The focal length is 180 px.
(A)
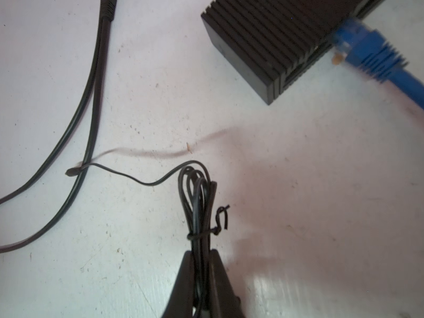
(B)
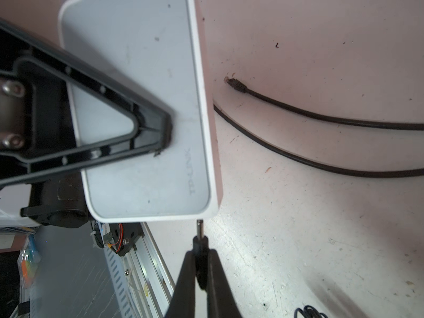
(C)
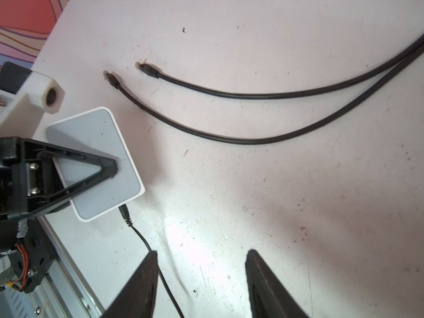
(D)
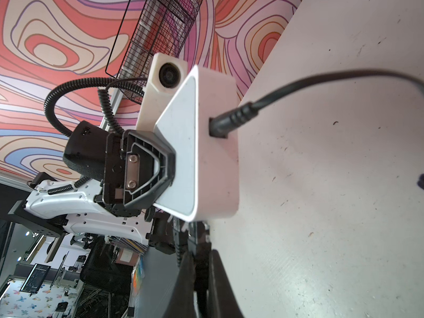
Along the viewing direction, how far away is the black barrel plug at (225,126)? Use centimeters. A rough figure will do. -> 8
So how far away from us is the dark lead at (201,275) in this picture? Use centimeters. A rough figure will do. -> 8
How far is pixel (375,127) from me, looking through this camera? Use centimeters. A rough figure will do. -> 27
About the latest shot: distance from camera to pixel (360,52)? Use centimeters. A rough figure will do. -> 34
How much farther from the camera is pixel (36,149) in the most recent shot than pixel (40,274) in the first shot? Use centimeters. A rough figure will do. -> 39
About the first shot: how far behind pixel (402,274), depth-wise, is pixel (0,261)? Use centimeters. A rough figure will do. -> 13
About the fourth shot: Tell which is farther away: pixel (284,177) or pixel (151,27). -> pixel (151,27)
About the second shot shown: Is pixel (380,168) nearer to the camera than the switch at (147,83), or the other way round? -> switch at (147,83)
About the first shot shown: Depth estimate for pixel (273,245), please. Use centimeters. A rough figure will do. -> 12
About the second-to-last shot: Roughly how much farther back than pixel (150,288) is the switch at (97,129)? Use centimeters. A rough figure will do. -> 11
